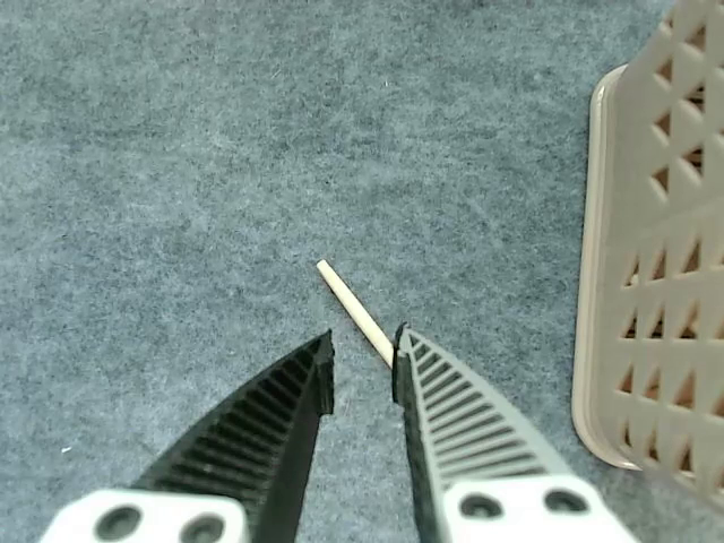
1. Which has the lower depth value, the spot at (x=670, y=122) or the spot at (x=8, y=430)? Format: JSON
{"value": "spot at (x=670, y=122)"}
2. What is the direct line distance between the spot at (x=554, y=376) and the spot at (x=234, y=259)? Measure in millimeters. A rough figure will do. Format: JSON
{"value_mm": 123}
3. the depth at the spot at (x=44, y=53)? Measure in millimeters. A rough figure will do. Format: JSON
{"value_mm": 209}
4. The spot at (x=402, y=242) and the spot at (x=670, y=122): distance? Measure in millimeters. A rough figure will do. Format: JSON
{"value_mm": 90}
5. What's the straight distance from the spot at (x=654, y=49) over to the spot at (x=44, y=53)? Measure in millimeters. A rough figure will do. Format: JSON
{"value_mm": 225}
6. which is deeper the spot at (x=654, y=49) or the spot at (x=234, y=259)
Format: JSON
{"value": "spot at (x=234, y=259)"}
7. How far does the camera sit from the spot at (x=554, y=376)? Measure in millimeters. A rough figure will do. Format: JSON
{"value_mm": 178}
